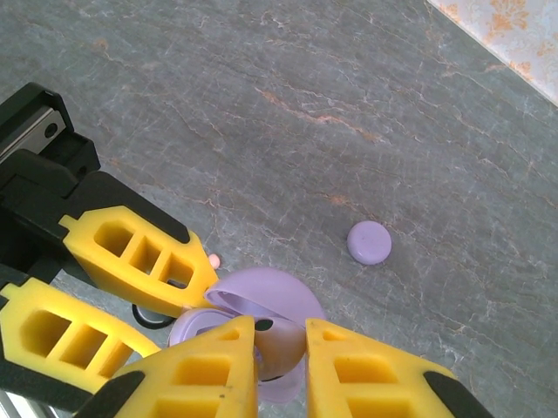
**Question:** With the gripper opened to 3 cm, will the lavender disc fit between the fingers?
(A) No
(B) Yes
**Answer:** (A)

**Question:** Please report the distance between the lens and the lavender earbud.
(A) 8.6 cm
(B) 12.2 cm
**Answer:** (A)

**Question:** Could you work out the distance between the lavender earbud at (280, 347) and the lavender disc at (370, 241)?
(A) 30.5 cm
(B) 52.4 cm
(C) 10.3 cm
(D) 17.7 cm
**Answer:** (A)

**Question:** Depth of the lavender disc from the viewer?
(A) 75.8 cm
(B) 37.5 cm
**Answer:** (B)

